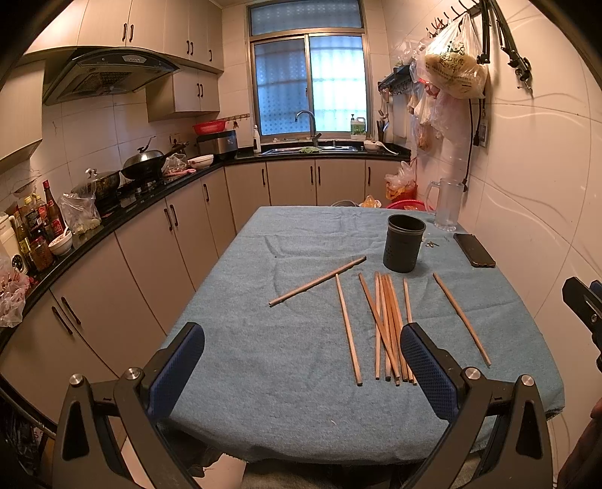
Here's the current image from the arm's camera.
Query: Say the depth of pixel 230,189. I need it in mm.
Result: Roughly 1743 millimeters from the viewpoint.
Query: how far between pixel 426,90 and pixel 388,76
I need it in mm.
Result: 716 millimeters or so.
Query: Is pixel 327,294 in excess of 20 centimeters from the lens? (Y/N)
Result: Y
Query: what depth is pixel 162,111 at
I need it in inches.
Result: 48.5 inches.
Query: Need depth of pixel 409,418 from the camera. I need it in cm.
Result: The depth is 20.1 centimeters.
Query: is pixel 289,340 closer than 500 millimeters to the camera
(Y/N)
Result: Y
